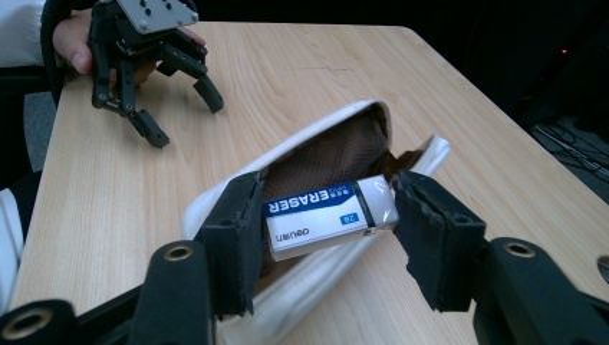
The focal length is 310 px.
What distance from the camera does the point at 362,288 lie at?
258 millimetres

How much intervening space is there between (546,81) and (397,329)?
6.265ft

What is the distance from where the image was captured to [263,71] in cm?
45.8

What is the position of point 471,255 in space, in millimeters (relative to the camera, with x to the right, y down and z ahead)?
(38, 19, 71)

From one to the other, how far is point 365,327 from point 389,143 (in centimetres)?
16.8

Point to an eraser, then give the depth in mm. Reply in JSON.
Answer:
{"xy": [326, 216], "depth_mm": 93}

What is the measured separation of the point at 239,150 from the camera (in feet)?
1.123

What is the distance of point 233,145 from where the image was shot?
34.5cm

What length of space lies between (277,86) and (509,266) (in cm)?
40.7

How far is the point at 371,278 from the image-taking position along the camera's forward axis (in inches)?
10.43

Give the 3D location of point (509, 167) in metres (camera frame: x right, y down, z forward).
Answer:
(0.268, -0.006, 0.406)

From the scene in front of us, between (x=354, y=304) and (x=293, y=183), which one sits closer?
(x=293, y=183)

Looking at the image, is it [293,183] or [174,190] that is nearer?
[293,183]

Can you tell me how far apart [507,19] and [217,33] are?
163.1 cm

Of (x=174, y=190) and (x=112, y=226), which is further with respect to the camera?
(x=174, y=190)

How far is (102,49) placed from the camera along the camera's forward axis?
0.283m

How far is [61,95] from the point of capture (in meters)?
0.356

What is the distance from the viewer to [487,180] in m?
0.381
